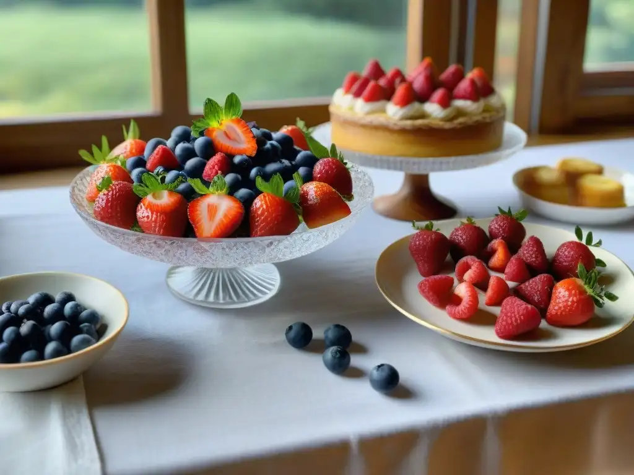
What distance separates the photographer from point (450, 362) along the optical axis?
0.76 metres

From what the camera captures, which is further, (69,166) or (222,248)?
(69,166)

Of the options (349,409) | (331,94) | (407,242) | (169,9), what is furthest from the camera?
(331,94)

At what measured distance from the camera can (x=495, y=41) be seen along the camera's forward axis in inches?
72.7

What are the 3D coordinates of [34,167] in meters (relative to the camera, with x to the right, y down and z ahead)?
(-0.64, -0.16, 1.58)

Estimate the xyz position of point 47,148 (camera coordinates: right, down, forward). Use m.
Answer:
(-0.61, -0.20, 1.58)

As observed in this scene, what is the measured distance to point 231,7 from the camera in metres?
1.78

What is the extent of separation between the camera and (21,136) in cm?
155

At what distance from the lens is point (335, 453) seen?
0.64m

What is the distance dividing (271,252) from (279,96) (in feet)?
3.55

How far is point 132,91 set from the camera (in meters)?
1.70

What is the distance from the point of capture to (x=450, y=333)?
2.43ft

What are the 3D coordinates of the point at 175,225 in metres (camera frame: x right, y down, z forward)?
(-0.16, -0.01, 0.78)

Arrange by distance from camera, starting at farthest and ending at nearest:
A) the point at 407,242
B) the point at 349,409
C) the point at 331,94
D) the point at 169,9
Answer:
the point at 331,94
the point at 169,9
the point at 407,242
the point at 349,409

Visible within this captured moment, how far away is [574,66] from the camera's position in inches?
73.7

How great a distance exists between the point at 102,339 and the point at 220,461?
0.59 feet

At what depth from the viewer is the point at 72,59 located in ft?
5.91

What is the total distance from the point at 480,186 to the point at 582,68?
2.42ft

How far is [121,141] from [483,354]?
114 centimetres

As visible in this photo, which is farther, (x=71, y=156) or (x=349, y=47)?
(x=349, y=47)

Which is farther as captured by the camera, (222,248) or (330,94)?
(330,94)

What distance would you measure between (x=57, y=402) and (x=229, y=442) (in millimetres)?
178

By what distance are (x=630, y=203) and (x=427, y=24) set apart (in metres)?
0.79
